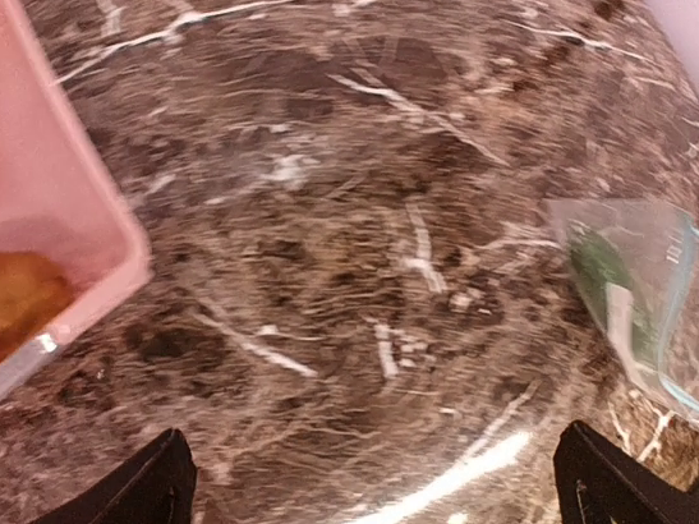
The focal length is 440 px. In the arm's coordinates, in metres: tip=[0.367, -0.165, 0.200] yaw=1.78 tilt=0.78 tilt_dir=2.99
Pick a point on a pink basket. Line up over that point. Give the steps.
Pink basket: pixel (42, 193)
Going straight down, the gripper lands at: (276, 393)
Gap right in the image ≈ -0.174 m
Gap up in the image ≈ 0.120 m
Image right, in the arm's axes = (cos(yaw), sin(yaw)) = (cos(1.78), sin(1.78)) = (-0.208, 0.978)
Image up, in the arm's axes = (-sin(yaw), cos(yaw)) = (-0.978, -0.208)
Move = gap right · image right + gap up · image up = -0.174 · (-0.208, 0.978) + 0.120 · (-0.978, -0.208) = (-0.081, -0.195) m
Target = tip + move = (0.367, -0.165) + (-0.081, -0.195) = (0.286, -0.360) m
Length of the move = √((-0.081)² + (-0.195)²) = 0.211 m
Already lined up (within 0.02 m)? 0.211 ≥ 0.02, so no
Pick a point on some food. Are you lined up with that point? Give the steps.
Food: pixel (17, 289)
Going straight down, the gripper lands at: (276, 393)
Gap right in the image ≈ -0.159 m
Gap up in the image ≈ 0.047 m
Image right, in the arm's axes = (cos(yaw), sin(yaw)) = (cos(1.78), sin(1.78)) = (-0.208, 0.978)
Image up, in the arm's axes = (-sin(yaw), cos(yaw)) = (-0.978, -0.208)
Move = gap right · image right + gap up · image up = -0.159 · (-0.208, 0.978) + 0.047 · (-0.978, -0.208) = (-0.013, -0.165) m
Target = tip + move = (0.367, -0.165) + (-0.013, -0.165) = (0.354, -0.330) m
Length of the move = √((-0.013)² + (-0.165)²) = 0.166 m
Lined up (within 0.02 m)? 0.166 ≥ 0.02, so no
